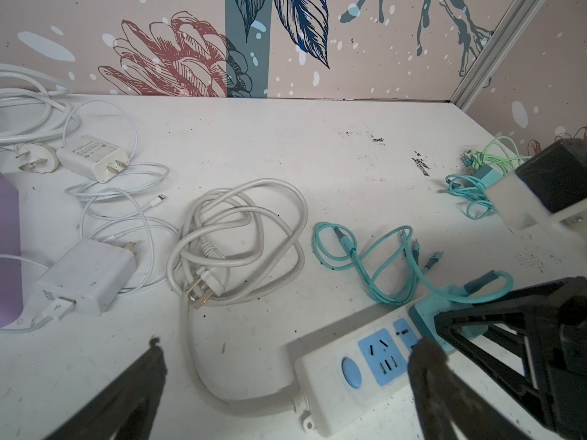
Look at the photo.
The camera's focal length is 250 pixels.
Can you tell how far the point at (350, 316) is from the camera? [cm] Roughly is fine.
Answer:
26 cm.
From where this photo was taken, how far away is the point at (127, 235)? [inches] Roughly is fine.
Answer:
10 in.
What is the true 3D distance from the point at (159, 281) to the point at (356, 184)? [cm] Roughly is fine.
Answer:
30 cm.
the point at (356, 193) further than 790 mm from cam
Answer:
No.
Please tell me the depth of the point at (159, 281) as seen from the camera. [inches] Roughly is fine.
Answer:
10 in.
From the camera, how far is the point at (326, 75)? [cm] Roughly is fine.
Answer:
56 cm.
